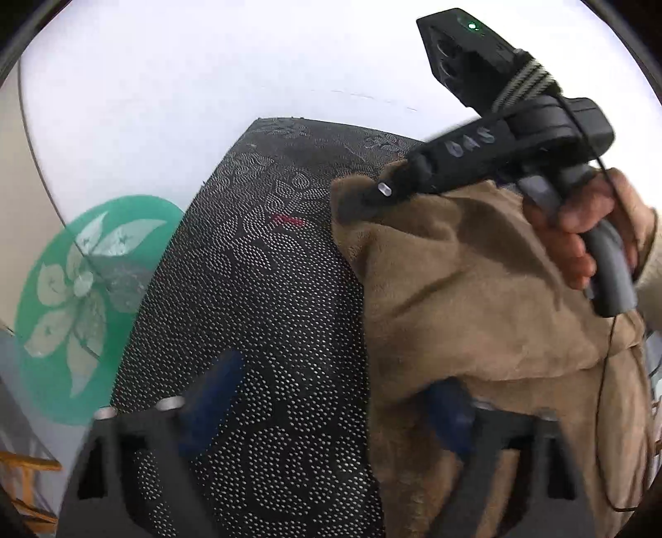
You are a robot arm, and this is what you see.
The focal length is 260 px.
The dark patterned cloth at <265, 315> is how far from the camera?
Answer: 13.4 cm
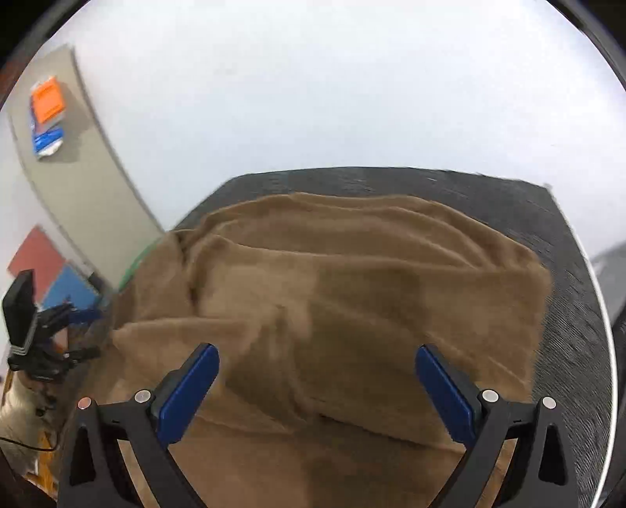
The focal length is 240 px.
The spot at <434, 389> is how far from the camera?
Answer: 8.3 cm
